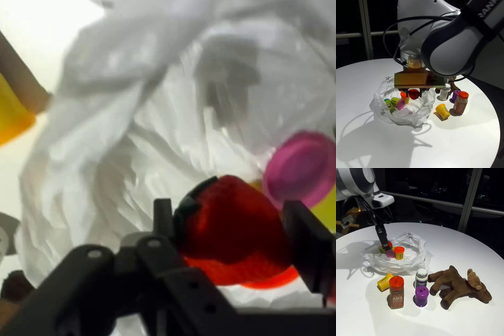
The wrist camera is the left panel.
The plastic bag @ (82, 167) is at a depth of 21.2 centimeters.
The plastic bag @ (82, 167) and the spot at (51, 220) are 3.9 centimeters apart.
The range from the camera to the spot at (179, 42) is 21.6 centimeters.
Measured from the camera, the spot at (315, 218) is 14.7 centimeters away.
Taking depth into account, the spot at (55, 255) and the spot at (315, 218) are 15.3 centimeters apart.
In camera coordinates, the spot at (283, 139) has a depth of 24.9 centimeters.
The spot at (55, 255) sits 23.1 centimeters from the camera.
